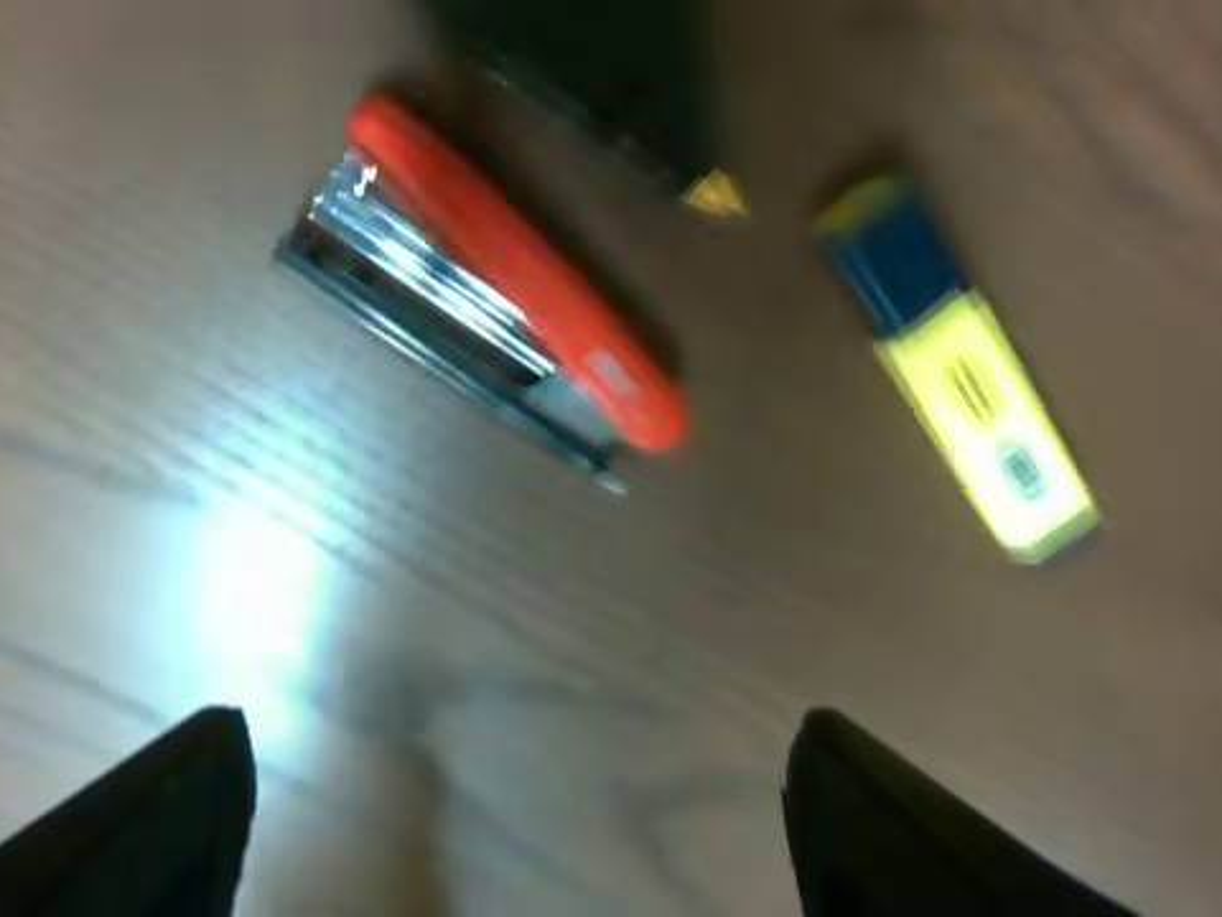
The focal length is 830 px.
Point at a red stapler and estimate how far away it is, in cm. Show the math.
Position in the image: (484, 281)
Edges: (329, 171), (675, 448)
Span in the image = sqrt((675 - 329)^2 + (448 - 171)^2) = 443 px
Actual span: about 10.1 cm
Distance = focal length * actual span / span in the image = 830 * 10.1 / 443 = 18.9 cm
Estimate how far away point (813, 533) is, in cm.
23.0
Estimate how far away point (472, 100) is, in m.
0.187
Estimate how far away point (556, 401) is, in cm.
19.4
